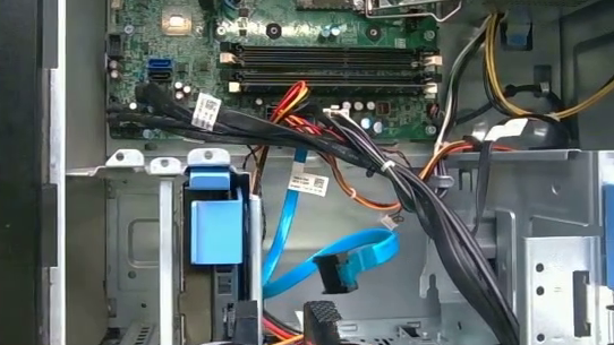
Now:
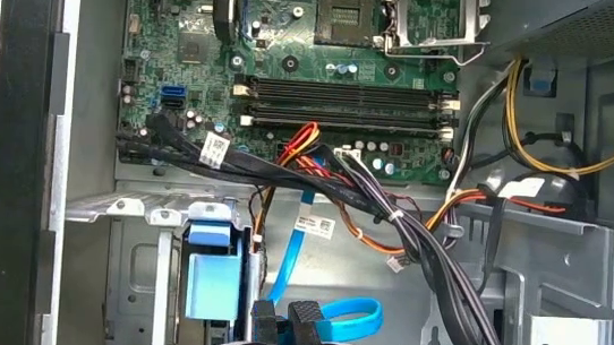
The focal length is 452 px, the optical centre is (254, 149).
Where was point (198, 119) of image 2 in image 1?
[187, 89]
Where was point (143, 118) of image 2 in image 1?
[131, 92]
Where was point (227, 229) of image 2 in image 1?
[226, 173]
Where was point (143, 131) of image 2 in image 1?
[132, 105]
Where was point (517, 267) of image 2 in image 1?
[507, 206]
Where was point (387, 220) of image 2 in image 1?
[380, 171]
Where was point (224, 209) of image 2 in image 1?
[223, 154]
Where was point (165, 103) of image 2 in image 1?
[153, 76]
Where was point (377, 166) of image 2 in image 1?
[366, 126]
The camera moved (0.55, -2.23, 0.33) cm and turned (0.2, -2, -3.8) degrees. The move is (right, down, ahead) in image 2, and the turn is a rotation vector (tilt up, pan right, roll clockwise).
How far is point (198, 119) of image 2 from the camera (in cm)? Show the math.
Match in image 1: (187, 89)
Lens distortion: small
With the camera's turn undone = (187, 89) rotated by (-0.2, 2, 3.8) degrees = (207, 87)
Disparity in y = 87 − 119 = -32 px
Pixels from centre = 87 − 149 = -62 px
Depth = (focal length × move down − pixels from centre × move ahead) ÷ disparity = (452 × (-2.23) − (-62) × 0.33) ÷ (-32) = (-1007.96 − (-20.46)) ÷ (-32) = -987.5 ÷ (-32) = 30.9 cm
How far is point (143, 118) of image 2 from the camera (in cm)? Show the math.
Match in image 1: (131, 92)
Lens distortion: small
With the camera's turn undone = (131, 92) rotated by (-0.2, 2, 3.8) degrees = (152, 87)
Disparity in y = 87 − 118 = -31 px
Pixels from centre = 87 − 149 = -62 px
Depth = (focal length × move down − pixels from centre × move ahead) ÷ disparity = (452 × (-2.23) − (-62) × 0.33) ÷ (-31) = (-1007.96 − (-20.46)) ÷ (-31) = -987.5 ÷ (-31) = 31.9 cm
